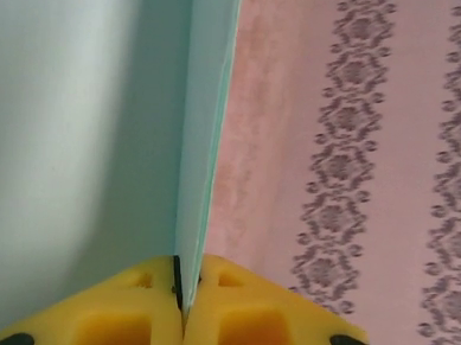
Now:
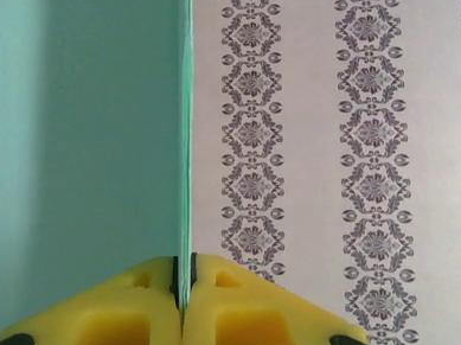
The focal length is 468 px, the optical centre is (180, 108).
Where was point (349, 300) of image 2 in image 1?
out of view
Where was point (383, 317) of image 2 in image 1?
out of view
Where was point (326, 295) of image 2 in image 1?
out of view
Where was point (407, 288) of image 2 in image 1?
out of view
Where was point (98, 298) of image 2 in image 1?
on the gripper
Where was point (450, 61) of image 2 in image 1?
out of view
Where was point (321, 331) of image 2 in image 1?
on the gripper
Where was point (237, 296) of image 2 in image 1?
on the gripper
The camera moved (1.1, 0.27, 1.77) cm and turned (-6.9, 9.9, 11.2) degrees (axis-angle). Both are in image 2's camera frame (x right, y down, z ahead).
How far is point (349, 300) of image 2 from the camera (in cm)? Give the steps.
In image 1: out of view, so can't triangulate
Depth by eye: about 49.2 cm
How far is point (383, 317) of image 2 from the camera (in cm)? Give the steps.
In image 1: out of view, so can't triangulate
Depth by eye: about 48.1 cm
